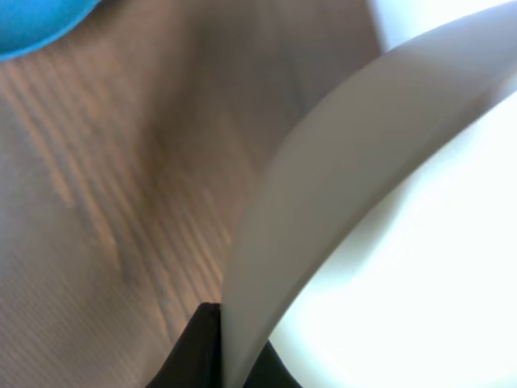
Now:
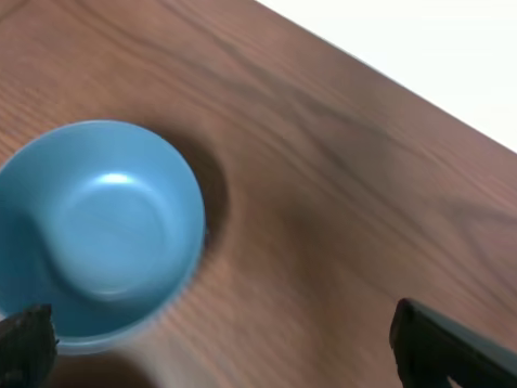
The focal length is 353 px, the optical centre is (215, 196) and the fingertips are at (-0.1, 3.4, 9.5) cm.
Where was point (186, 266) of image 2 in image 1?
[61, 25]
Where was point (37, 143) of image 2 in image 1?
out of view
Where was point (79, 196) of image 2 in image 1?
out of view
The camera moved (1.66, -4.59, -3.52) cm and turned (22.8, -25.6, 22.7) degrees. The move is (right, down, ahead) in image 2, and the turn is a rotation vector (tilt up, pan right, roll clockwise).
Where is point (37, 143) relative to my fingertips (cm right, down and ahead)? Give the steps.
Same point in image 1: out of view, so can't triangulate
Depth ≈ 27.6 cm
Right of the camera ≈ -14.1 cm
Down from the camera ≈ -4.1 cm
Offset = (right, down, depth) - fingertips = (-14.1, -4.1, 27.6) - (-0.1, 3.4, 9.5) = (-14.0, -7.5, 18.1) cm
Between the fingers? no
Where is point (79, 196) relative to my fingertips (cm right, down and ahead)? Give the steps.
Same point in image 1: out of view, so can't triangulate
Depth ≈ 31.9 cm
Right of the camera = (x - centre x) × depth / focal length = (79 - 215) × 31.9 / 353 = -12.3 cm
Down from the camera = (y - centre y) × depth / focal length = (196 - 196) × 31.9 / 353 = 0.0 cm
Offset = (right, down, depth) - fingertips = (-12.3, 0.0, 31.9) - (-0.1, 3.4, 9.5) = (-12.2, -3.4, 22.4) cm
Between the fingers? no
